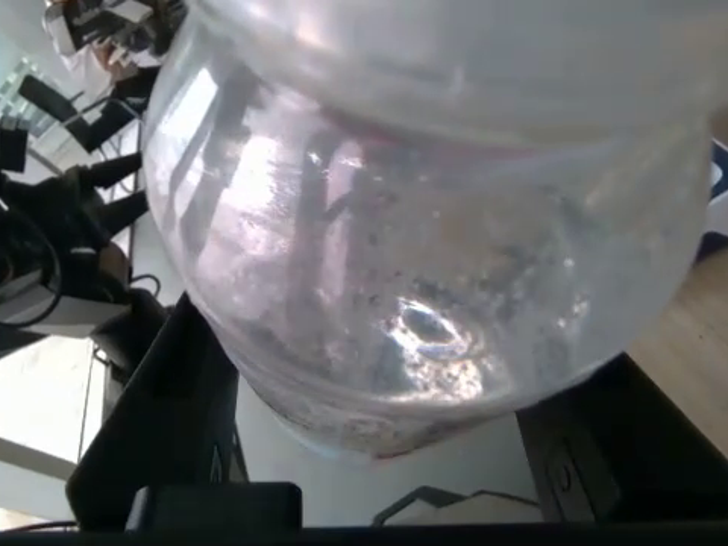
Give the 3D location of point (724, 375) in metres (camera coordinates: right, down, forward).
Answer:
(0.265, 0.076, 0.391)

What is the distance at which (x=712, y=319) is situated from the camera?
0.418 meters

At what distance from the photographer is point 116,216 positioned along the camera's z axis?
0.529 m

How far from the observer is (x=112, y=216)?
0.526 metres

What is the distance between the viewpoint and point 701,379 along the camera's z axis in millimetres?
396

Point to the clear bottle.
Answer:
(426, 260)

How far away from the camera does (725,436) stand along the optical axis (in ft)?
1.209

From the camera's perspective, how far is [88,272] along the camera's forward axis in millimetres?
512

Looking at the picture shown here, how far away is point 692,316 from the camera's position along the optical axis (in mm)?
426

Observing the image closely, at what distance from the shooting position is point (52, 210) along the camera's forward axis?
1.608 feet
